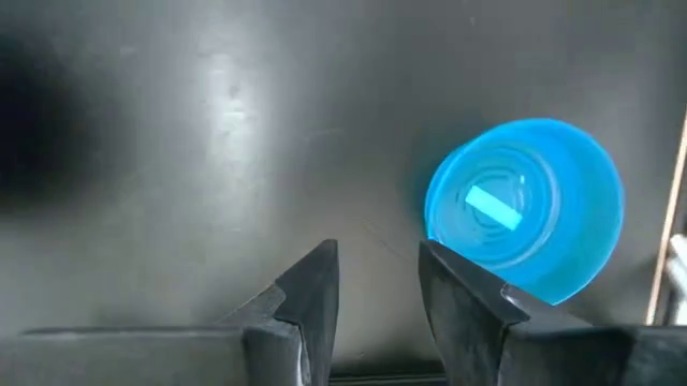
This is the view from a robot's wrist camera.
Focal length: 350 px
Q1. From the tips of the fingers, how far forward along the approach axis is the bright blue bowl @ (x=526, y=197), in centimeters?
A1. Around 13.4cm forward.

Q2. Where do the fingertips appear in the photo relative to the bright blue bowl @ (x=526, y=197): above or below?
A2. In the photo, the fingertips are below the bright blue bowl @ (x=526, y=197).

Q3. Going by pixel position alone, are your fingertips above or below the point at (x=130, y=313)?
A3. The fingertips appear above the point at (x=130, y=313) in the camera image.

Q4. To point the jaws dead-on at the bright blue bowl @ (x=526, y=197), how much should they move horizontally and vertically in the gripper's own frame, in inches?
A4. Go 4.6in right and 1.1in down.

